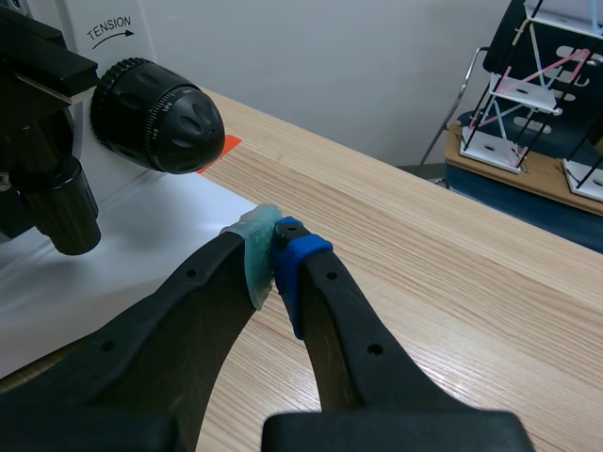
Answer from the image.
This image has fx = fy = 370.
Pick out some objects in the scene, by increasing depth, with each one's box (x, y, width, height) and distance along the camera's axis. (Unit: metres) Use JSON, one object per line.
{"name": "orange paper", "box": [197, 135, 44, 38], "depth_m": 0.417}
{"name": "dark blue chair", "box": [416, 0, 187, 252], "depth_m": 1.046}

